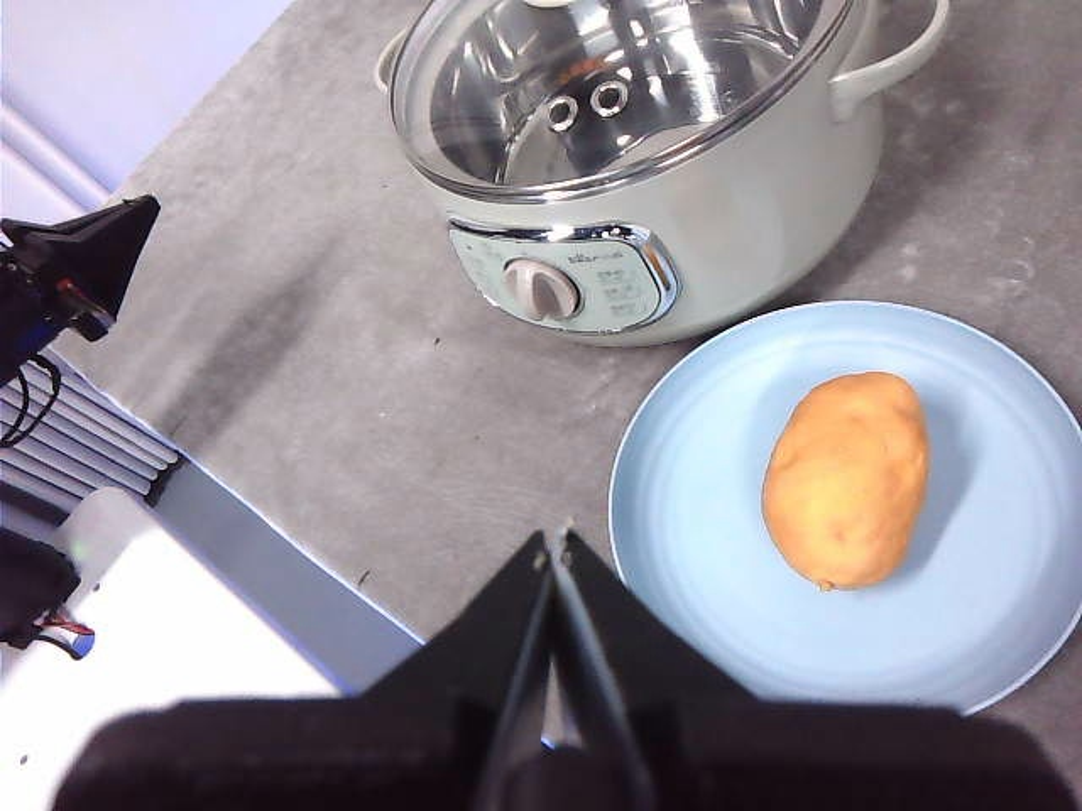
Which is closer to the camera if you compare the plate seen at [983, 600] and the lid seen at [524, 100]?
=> The nearer one is the plate.
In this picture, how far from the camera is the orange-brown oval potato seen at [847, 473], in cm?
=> It's about 29.7 cm away.
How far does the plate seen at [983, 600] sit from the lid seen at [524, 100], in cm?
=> Best guess: 36.1 cm.
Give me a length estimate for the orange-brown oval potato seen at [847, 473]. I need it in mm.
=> Approximately 90 mm.
